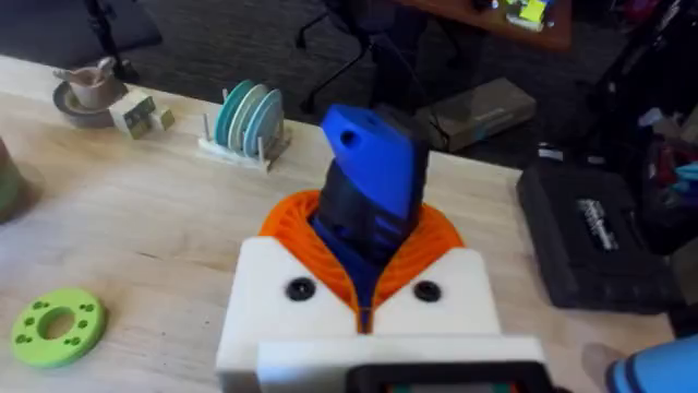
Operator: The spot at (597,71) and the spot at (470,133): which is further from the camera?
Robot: The spot at (597,71).
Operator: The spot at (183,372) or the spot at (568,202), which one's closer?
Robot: The spot at (183,372).
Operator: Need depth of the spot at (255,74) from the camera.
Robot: Approximately 7.4 feet.
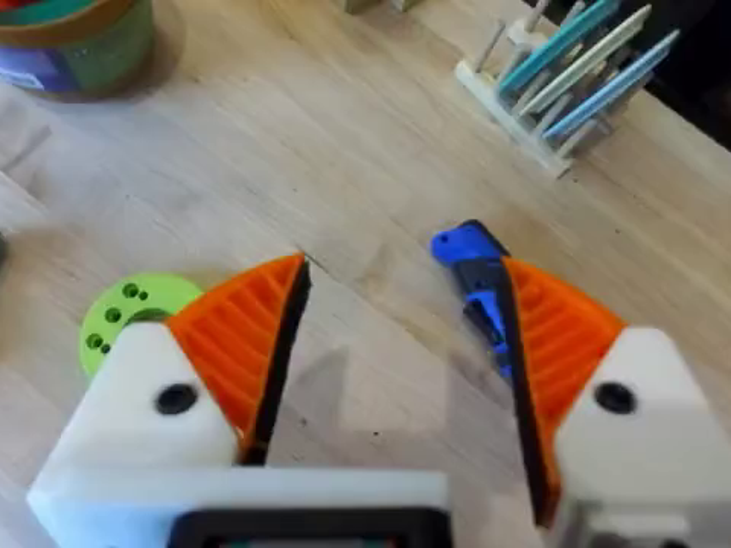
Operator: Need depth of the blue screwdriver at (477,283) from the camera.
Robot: Approximately 1.3 feet.
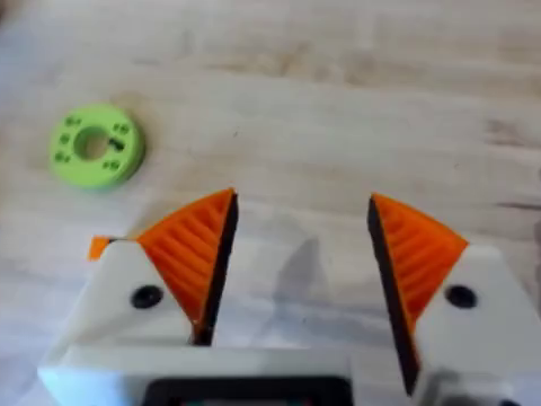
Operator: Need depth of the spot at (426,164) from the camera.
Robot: Approximately 1.3 feet.
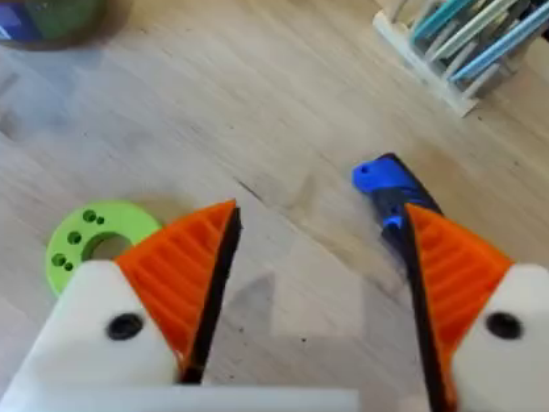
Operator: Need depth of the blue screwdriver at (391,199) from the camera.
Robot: Approximately 1.3 feet.
